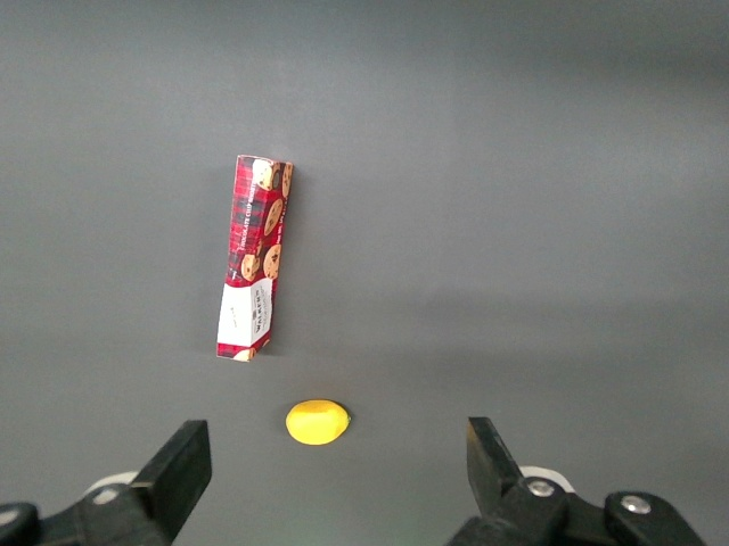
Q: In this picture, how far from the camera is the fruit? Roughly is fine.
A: 57 centimetres.
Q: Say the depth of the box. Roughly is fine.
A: 49 centimetres.
